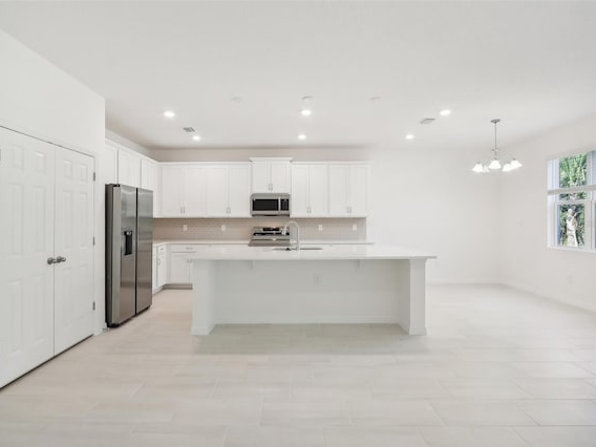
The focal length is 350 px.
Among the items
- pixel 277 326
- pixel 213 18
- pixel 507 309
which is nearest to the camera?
pixel 213 18

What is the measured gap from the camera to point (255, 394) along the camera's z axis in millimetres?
2487

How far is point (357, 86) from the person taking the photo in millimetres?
3736

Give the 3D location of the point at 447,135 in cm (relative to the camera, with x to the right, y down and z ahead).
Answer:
(252, -148, 591)

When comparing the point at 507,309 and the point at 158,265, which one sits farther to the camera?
the point at 158,265

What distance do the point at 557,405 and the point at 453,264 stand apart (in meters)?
4.88

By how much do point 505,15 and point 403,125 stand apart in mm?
2774

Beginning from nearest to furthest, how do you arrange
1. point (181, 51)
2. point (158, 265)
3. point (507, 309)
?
point (181, 51), point (507, 309), point (158, 265)

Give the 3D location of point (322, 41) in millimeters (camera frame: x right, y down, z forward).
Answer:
(198, -1475, 2807)

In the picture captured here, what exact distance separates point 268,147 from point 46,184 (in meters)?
4.30

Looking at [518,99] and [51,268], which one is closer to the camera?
[51,268]

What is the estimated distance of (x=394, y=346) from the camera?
345cm

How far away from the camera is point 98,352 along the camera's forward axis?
3250mm

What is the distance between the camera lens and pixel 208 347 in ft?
11.1

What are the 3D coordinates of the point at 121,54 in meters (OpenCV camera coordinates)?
(-1.54, -1.48, 2.98)

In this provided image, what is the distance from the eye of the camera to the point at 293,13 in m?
2.44

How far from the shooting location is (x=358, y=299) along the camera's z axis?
422 cm

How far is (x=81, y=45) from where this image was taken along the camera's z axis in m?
2.83

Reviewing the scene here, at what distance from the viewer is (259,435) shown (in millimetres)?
2001

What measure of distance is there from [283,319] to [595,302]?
170 inches

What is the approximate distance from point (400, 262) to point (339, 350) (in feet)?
4.58

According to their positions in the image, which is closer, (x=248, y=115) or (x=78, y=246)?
(x=78, y=246)

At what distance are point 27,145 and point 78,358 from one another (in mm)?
1909
